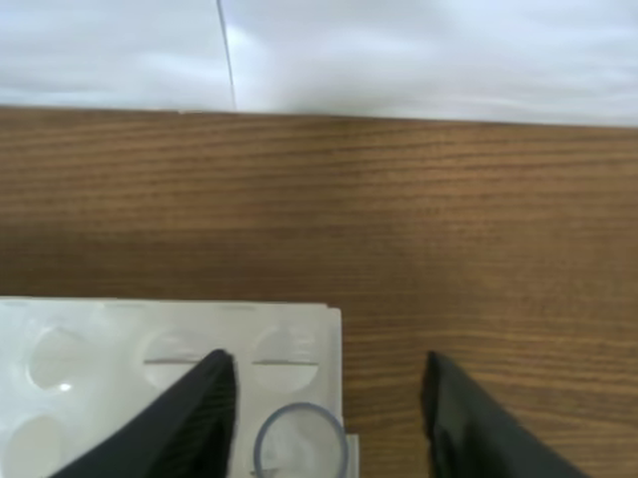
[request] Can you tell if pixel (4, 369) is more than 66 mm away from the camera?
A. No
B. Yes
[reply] B
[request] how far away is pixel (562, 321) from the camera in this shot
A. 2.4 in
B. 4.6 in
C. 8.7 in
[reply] C
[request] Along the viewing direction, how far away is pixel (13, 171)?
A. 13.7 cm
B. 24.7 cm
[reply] B
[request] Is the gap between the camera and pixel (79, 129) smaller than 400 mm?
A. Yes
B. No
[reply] A
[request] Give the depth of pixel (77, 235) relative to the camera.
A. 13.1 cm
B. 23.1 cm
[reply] B
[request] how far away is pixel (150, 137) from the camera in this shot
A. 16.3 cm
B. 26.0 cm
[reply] B
